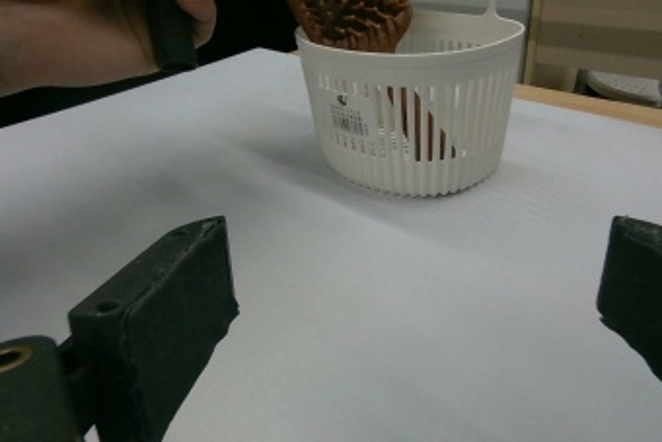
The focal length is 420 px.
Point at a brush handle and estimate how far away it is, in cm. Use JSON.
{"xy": [166, 18], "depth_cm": 25.2}
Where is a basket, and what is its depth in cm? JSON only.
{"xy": [409, 106], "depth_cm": 25.4}
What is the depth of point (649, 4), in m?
1.162
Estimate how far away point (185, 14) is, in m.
0.258
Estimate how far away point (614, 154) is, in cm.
33.1
